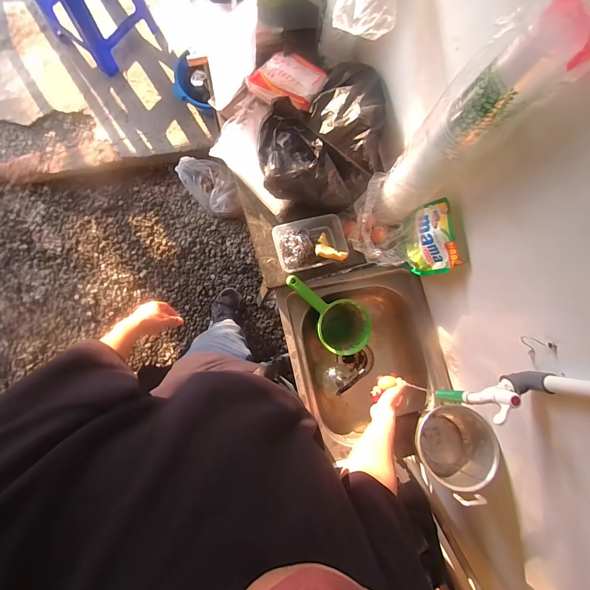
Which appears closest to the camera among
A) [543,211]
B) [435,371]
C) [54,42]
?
[543,211]

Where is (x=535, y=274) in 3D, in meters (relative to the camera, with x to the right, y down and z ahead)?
(0.388, -0.033, 0.501)

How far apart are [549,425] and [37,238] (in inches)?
74.96

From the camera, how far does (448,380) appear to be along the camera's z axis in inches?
32.71

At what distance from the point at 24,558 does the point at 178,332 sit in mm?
1354

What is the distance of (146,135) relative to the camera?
4.693 ft

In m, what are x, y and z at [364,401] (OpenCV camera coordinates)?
(0.204, 0.315, 0.918)

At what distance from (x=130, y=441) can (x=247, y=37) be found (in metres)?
0.86

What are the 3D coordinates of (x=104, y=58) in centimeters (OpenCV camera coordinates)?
(-85.8, -106.3, 140.0)

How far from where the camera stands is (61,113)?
1430 millimetres

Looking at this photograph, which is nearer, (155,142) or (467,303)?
(467,303)

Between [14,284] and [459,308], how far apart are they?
177.5cm

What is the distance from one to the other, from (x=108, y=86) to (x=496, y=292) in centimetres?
178.6

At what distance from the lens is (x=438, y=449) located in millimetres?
782

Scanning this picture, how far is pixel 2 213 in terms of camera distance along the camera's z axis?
4.673 ft

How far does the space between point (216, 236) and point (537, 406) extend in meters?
1.35

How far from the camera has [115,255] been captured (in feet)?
4.75

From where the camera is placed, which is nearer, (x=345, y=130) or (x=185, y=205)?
(x=345, y=130)

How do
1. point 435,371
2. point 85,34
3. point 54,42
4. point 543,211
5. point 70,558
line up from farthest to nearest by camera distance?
point 54,42
point 85,34
point 435,371
point 543,211
point 70,558

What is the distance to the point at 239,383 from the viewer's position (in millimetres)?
413

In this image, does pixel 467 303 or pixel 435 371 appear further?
pixel 435 371

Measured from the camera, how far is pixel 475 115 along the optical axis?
0.44m

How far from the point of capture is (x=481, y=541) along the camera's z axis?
0.85 m
